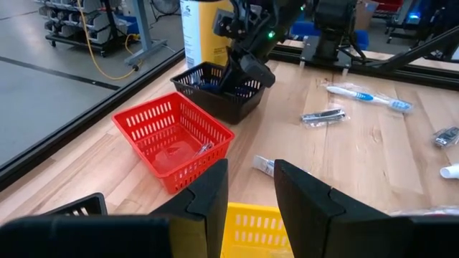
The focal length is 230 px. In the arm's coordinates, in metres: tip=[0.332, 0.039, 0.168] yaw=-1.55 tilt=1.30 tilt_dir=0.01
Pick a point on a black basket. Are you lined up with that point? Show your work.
Black basket: pixel (228, 106)
Where the gripper would land if lowered straight down: below the image
Error right in the image ~ -0.010 m
Error up in the image ~ 0.269 m
Image right, in the arm's axes = (cos(yaw), sin(yaw)) = (cos(-1.55), sin(-1.55)) = (0.021, -1.000)
Image up, in the arm's axes = (-sin(yaw), cos(yaw)) = (1.000, 0.021)
Move = error right * image right + error up * image up = -0.010 * (0.021, -1.000) + 0.269 * (1.000, 0.021) = (0.269, 0.016) m
Goal = tip + move = (0.332, 0.039) + (0.269, 0.016) = (0.601, 0.055) m
Distance to move = sqrt(0.269**2 + 0.016**2) = 0.269 m
Lined up (within 0.02 m)? 0.269 >= 0.02, so no
